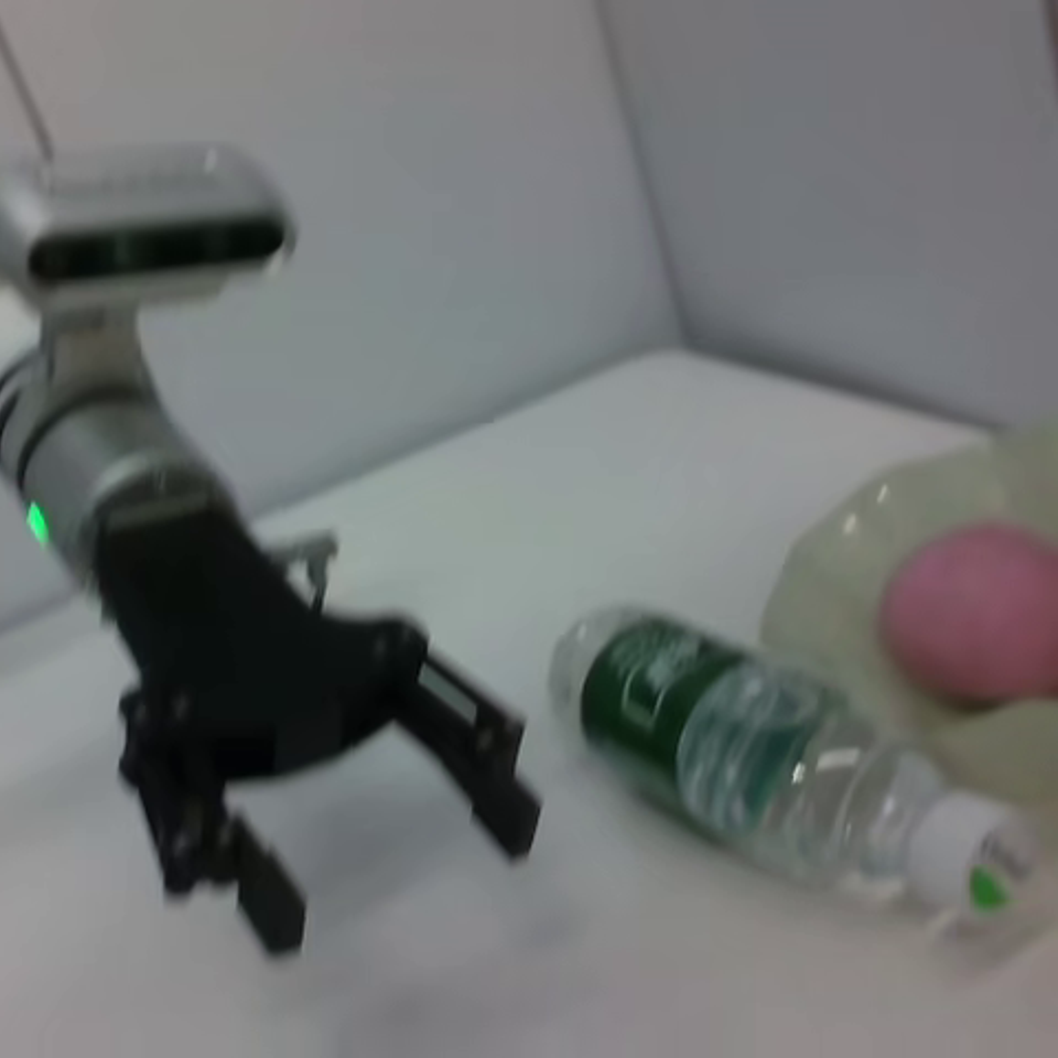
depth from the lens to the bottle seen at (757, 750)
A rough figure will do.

40 cm

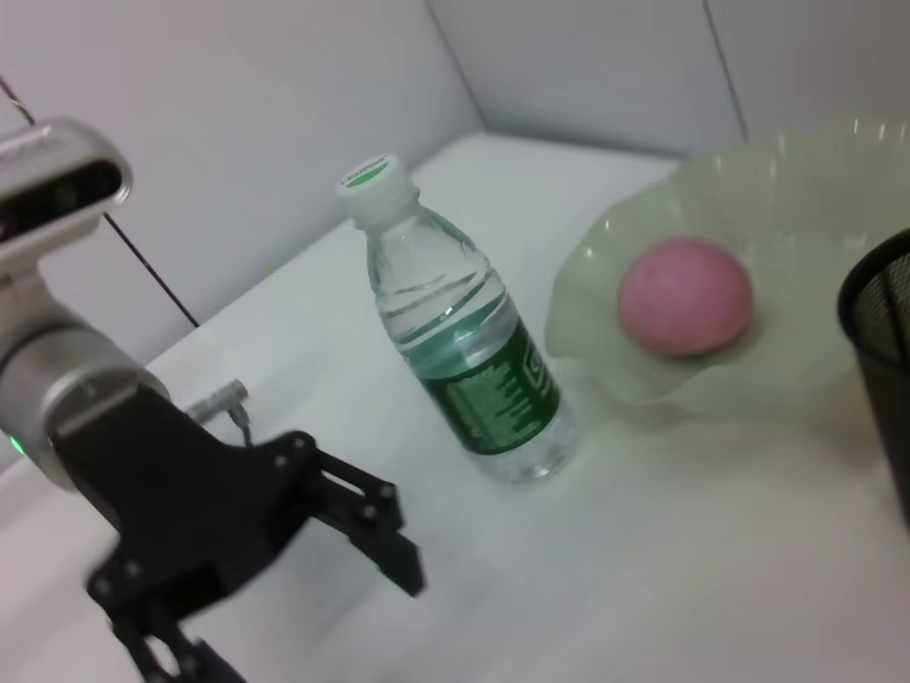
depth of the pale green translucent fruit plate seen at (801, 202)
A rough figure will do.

47 cm

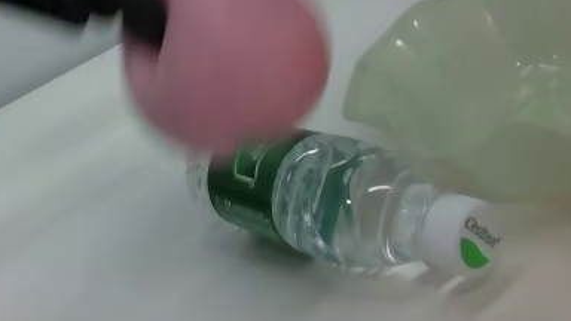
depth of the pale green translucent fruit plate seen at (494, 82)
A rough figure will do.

52 cm

